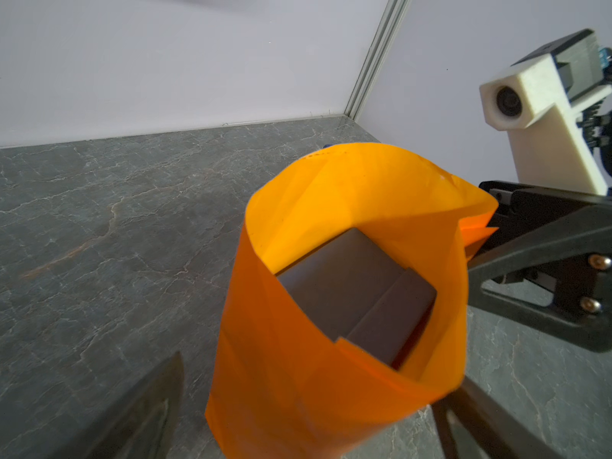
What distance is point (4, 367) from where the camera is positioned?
187 millimetres

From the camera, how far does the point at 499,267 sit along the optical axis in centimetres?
13.2

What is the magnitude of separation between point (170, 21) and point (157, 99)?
0.106m

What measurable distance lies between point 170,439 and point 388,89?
80.2 centimetres

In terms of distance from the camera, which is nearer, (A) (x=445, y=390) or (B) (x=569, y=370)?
(A) (x=445, y=390)

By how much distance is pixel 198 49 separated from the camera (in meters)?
0.414

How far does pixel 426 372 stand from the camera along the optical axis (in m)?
0.091

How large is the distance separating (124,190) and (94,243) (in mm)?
83

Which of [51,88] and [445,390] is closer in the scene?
[445,390]

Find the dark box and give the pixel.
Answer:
(347,286)

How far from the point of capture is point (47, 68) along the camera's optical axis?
30.9 centimetres

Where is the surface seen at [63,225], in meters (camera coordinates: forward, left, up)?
(0.270, 0.261, 0.005)

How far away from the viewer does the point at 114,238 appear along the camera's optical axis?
279mm

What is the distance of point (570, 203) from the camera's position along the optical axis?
0.478ft

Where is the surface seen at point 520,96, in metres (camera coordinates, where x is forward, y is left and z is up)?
(0.151, -0.123, 0.071)

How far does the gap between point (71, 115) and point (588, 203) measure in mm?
537

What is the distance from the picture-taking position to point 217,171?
407mm

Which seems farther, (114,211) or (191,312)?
(114,211)
